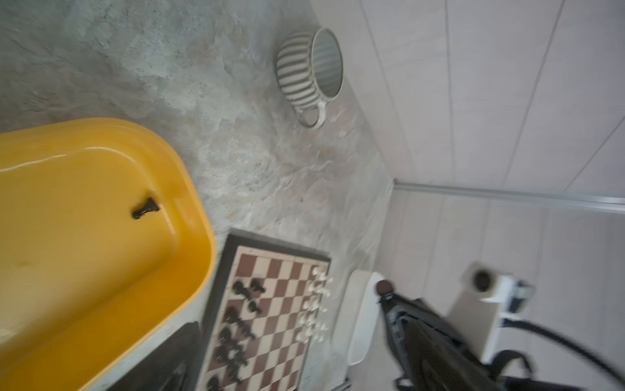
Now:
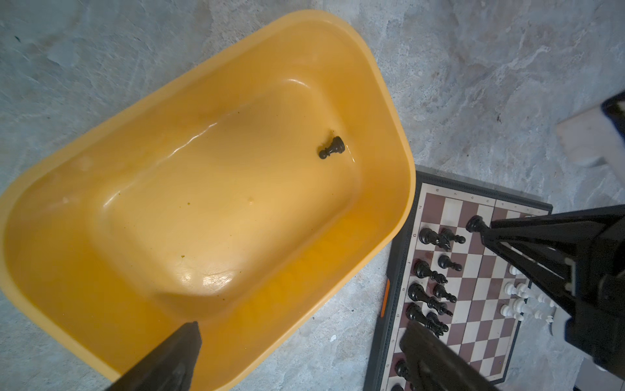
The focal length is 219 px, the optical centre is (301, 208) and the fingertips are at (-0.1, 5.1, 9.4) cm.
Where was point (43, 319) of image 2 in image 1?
out of view
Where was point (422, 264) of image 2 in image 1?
[234, 311]
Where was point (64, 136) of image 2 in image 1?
out of view
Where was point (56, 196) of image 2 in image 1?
out of view
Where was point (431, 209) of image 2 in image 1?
[244, 266]
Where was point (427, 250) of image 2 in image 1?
[238, 298]
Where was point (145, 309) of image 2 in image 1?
out of view
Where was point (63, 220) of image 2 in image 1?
out of view
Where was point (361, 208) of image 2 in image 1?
[173, 269]
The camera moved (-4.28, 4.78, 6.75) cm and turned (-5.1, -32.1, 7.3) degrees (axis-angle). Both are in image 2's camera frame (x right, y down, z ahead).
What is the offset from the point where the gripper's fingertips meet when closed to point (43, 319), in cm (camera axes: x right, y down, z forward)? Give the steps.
Same point in image 1: out of view, so can't triangulate
Estimated depth ≈ 11.2 cm
Right of the camera ≈ -13.3 cm
Down from the camera ≈ 5.3 cm
From the fingertips = (right, down, depth) − fingertips = (-13.3, 5.3, 11.2) − (-0.1, 5.1, 9.4) = (-13.2, 0.2, 1.8) cm
Would closing now pinch that exact spot? no
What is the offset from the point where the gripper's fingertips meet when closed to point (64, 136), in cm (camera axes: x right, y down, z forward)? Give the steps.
Same point in image 1: out of view, so can't triangulate
Estimated depth ≈ 15.3 cm
Right of the camera ≈ -16.6 cm
Down from the camera ≈ -4.8 cm
From the fingertips = (right, down, depth) − fingertips = (-16.6, -4.8, 15.3) − (-0.1, 5.1, 9.4) = (-16.5, -9.9, 5.9) cm
Would closing now pinch that exact spot? no
